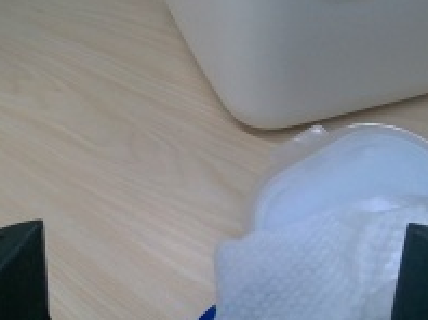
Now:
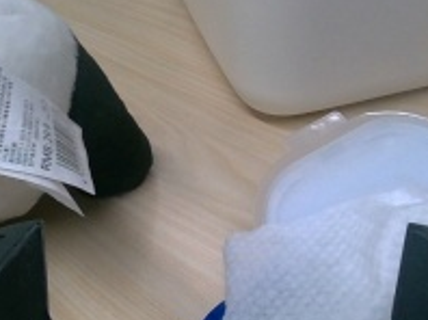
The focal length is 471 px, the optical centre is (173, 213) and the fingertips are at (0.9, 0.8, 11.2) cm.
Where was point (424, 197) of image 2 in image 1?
[401, 204]
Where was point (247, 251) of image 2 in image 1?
[236, 258]
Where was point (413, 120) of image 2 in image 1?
[390, 131]
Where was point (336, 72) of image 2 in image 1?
[318, 87]
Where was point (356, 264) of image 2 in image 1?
[338, 267]
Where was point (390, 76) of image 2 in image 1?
[370, 90]
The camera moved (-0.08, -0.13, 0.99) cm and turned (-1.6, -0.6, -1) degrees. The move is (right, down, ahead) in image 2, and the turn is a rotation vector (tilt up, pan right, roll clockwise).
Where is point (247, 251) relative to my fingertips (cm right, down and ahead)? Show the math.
Same point in image 1: (236, 258)
Lens distortion: small
Without the rotation = (236, 258) rotated by (1.6, 0.6, 1) degrees = (240, 246)
Shift in x = 240 - 247 = -7 px, too small to triangulate
Depth by eye: about 15.8 cm
Right of the camera = (x - centre x) * depth / focal length = (247 - 173) * 15.8 / 471 = 2.5 cm
Down from the camera = (y - centre y) * depth / focal length = (251 - 213) * 15.8 / 471 = 1.3 cm
Offset = (right, down, depth) - fingertips = (2.5, 1.3, 15.8) - (0.9, 0.8, 11.2) = (1.6, 0.5, 4.6) cm
Is that point where the fingertips would close? no
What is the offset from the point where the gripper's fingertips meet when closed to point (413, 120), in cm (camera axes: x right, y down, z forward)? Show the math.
Same point in image 1: (390, 131)
Lens distortion: small
Without the rotation = (390, 131) rotated by (1.6, 0.6, 1) degrees = (399, 121)
Shift in x = 399 - 413 = -14 px
Pixels from centre = 399 - 173 = 226 px
Depth = (focal length * move right - pixels from centre * move ahead) / shift = (471 * (-0.08) - 226 * 0.99) / (-14) = (-37.68 - 223.74) / (-14) = -261.42 / (-14) = 18.7 cm
Right of the camera = (x - centre x) * depth / focal length = (413 - 173) * 18.7 / 471 = 9.5 cm
Down from the camera = (y - centre y) * depth / focal length = (120 - 213) * 18.7 / 471 = -3.7 cm
Offset = (right, down, depth) - fingertips = (9.5, -3.7, 18.7) - (0.9, 0.8, 11.2) = (8.6, -4.5, 7.5) cm
Is that point where the fingertips would close? no
